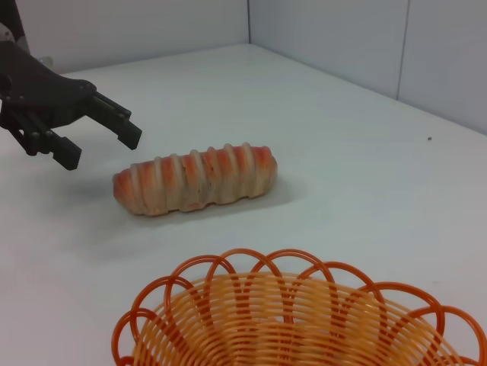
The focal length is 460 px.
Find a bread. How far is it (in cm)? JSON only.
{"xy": [196, 179], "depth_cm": 39.1}
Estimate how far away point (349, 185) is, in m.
0.429
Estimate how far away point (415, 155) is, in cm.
47.4
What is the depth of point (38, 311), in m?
0.306
